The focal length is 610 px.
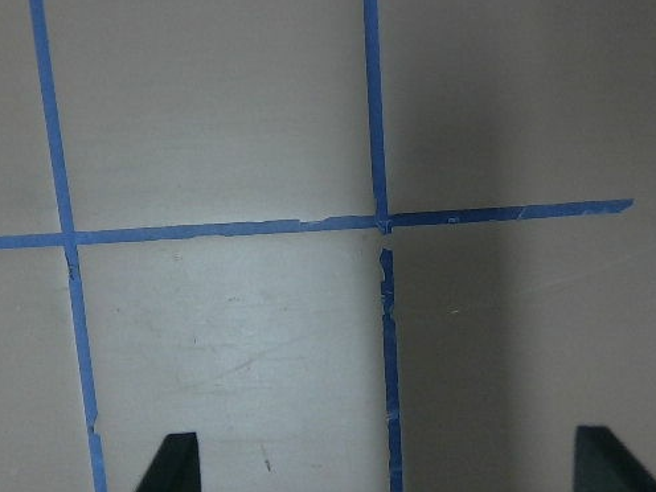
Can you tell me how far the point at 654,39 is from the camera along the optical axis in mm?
429

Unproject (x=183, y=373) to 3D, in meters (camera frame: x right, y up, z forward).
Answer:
(-0.115, -0.101, 0.491)

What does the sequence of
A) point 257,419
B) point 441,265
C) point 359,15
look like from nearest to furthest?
point 359,15
point 441,265
point 257,419

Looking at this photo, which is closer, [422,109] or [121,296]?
[422,109]

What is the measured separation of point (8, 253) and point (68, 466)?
0.594ft

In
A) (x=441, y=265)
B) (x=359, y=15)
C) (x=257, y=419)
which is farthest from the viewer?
(x=257, y=419)

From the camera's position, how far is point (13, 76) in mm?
449

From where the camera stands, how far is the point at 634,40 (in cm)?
43.0

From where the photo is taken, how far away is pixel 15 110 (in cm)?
45.4

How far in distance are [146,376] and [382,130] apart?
0.27 meters

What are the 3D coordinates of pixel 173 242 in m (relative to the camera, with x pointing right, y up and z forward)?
(-0.118, 0.003, 0.470)

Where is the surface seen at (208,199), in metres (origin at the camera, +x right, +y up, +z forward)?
(-0.090, 0.036, 0.463)

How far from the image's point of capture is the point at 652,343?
47.4 cm

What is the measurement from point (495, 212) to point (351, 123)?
0.415 feet

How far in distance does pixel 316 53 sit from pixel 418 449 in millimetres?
318

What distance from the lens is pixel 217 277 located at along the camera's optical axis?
0.47 m

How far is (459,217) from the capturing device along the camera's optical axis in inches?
18.09

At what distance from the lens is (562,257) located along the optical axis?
1.519 feet

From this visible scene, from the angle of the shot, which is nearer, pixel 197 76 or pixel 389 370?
pixel 197 76

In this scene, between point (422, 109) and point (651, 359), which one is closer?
point (422, 109)

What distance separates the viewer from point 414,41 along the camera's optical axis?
435 millimetres

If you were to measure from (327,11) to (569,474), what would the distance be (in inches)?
16.01

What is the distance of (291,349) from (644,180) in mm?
295
